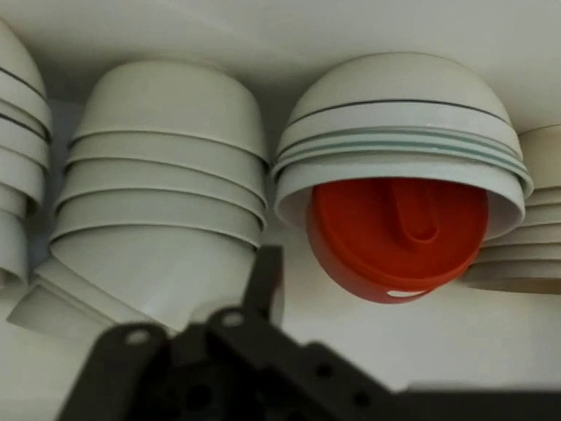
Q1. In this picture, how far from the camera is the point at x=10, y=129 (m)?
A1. 0.318

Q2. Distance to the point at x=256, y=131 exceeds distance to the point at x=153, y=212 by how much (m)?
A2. 0.061

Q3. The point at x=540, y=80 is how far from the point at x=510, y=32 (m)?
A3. 0.075

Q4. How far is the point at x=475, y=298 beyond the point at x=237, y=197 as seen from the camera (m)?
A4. 0.196

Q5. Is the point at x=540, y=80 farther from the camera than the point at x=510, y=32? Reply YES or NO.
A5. YES.

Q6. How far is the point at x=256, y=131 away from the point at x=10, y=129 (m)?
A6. 0.149

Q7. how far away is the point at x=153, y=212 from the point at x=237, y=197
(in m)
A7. 0.056

